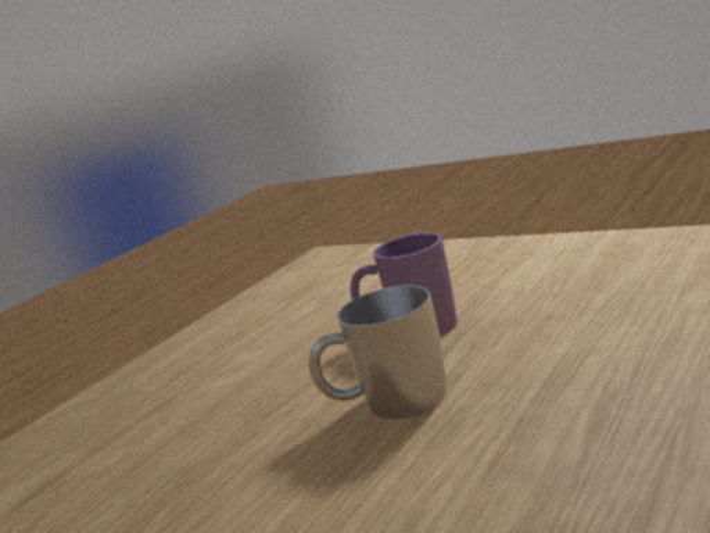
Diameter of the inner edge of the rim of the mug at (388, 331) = 7.6 cm
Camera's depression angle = 17°
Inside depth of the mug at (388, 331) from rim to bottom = 8.2 cm
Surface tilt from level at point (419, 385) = 84°
